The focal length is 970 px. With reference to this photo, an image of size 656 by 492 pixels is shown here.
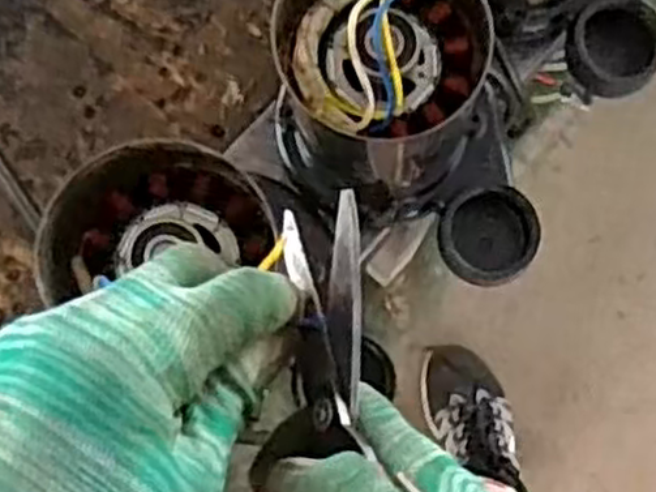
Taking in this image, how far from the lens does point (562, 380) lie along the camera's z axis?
1334 mm

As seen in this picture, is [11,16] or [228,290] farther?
[11,16]

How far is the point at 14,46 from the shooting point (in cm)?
59.2

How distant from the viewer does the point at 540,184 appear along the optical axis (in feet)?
4.453

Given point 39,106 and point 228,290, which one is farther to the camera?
point 39,106

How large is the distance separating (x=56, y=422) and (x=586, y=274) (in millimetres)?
1133

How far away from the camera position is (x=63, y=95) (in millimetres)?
586

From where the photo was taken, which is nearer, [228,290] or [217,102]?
[228,290]

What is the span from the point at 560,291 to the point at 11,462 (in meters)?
1.120

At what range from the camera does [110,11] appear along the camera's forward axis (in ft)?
1.939

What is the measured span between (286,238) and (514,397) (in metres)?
1.006

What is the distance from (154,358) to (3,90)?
0.332 metres

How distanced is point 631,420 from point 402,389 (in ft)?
1.074

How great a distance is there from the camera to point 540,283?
4.411 feet

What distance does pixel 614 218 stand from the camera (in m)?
1.343

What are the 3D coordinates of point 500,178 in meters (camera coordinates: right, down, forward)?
(0.096, -0.038, 0.535)

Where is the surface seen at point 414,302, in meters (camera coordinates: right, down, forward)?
(0.120, 0.077, 1.338)

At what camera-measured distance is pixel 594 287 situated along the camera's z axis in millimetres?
1344

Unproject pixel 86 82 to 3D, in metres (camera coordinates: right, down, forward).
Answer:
(-0.136, -0.094, 0.587)

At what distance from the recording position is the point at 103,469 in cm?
30.0

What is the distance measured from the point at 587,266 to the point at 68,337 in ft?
3.678
